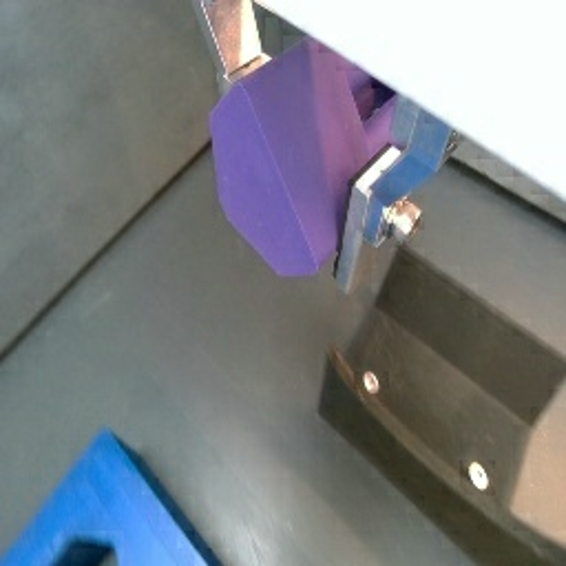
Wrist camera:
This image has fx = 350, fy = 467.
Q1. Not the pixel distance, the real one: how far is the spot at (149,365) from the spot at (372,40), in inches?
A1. about 9.4 inches

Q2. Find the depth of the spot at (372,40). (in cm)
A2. about 7.2 centimeters

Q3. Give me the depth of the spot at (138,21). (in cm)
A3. about 30.7 centimeters

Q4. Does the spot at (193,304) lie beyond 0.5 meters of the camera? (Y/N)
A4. N

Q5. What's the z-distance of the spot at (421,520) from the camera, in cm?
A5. about 21.3 centimeters

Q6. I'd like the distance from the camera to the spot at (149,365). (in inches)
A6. about 10.3 inches

